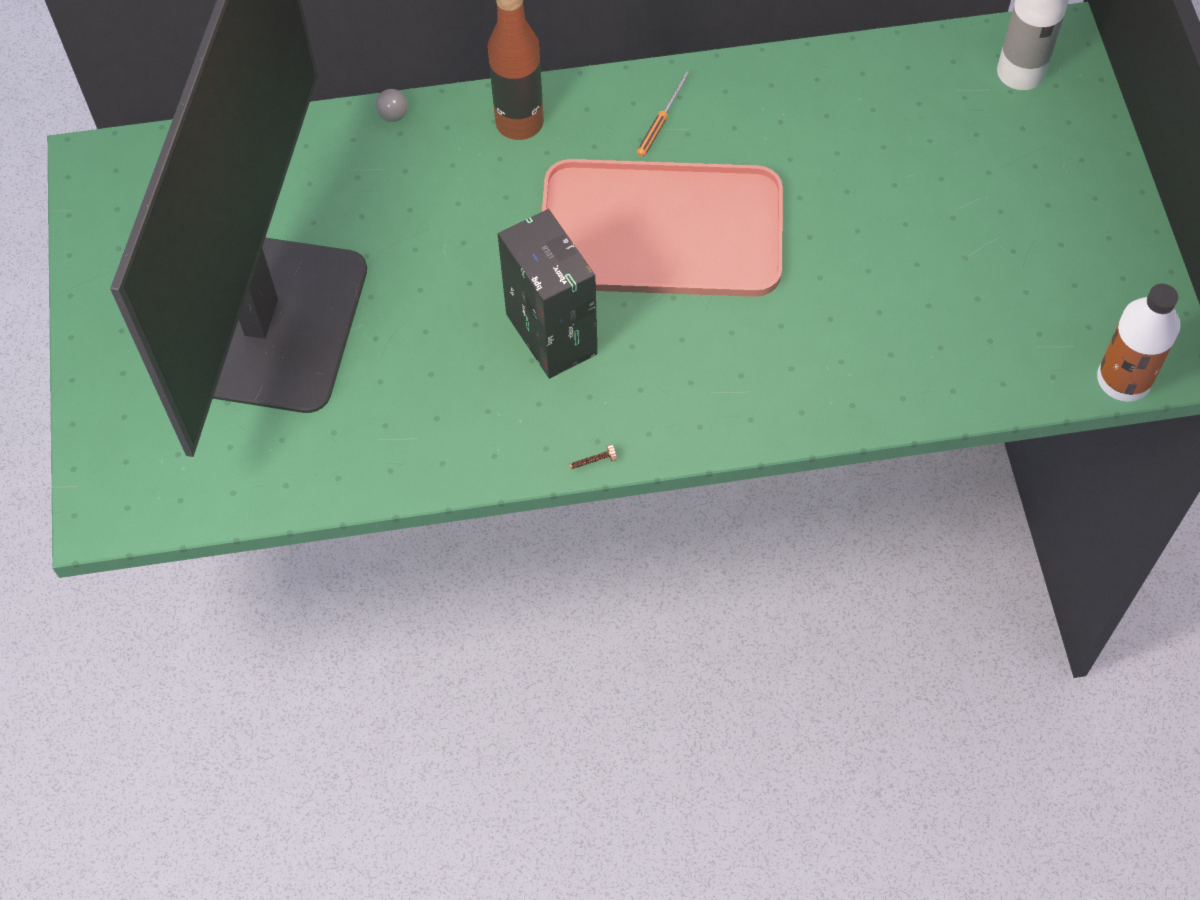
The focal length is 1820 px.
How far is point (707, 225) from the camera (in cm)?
215.3
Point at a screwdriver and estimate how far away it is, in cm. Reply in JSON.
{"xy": [658, 122], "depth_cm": 221.4}
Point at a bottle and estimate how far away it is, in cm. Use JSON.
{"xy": [1140, 345], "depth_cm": 193.7}
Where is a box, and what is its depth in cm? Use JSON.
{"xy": [549, 293], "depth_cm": 191.8}
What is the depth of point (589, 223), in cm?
215.6
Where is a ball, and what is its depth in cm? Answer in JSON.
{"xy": [391, 105], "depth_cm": 220.3}
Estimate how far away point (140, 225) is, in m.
1.614
